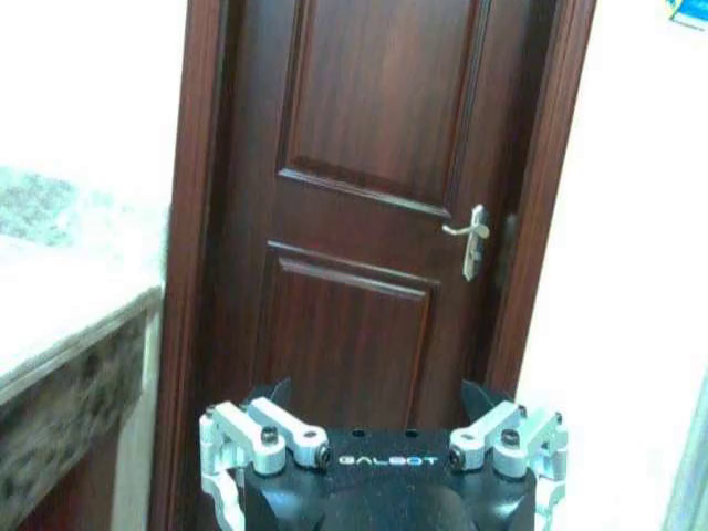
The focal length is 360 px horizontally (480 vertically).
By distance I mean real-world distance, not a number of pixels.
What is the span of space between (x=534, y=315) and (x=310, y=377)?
583 millimetres

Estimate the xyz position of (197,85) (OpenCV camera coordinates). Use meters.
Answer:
(-0.342, -0.288, 0.751)

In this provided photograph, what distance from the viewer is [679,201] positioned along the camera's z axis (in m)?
0.874

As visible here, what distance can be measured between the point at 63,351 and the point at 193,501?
0.572 m

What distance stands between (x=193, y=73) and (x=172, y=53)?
0.061 meters

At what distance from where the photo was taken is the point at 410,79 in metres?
0.881

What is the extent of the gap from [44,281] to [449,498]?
32.25 inches

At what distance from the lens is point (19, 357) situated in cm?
44.0

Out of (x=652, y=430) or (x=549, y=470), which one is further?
(x=652, y=430)

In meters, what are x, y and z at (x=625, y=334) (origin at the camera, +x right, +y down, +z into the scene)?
(0.674, 0.127, 0.906)

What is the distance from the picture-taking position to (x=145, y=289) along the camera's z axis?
73.6cm

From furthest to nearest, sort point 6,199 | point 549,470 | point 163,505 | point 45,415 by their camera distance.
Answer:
1. point 163,505
2. point 6,199
3. point 45,415
4. point 549,470

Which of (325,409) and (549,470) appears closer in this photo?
(549,470)

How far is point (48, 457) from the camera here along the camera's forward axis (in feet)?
1.721

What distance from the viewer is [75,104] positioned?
0.750 meters

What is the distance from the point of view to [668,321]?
911mm

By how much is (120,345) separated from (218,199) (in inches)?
11.96

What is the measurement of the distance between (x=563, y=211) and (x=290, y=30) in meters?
0.723

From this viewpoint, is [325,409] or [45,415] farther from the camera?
[325,409]

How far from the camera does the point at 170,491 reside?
2.821ft

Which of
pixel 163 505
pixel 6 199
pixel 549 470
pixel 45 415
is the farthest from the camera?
pixel 163 505

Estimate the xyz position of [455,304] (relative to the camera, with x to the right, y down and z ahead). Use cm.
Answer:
(25.5, 7.3, 96.0)

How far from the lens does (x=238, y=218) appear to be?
88.4 cm
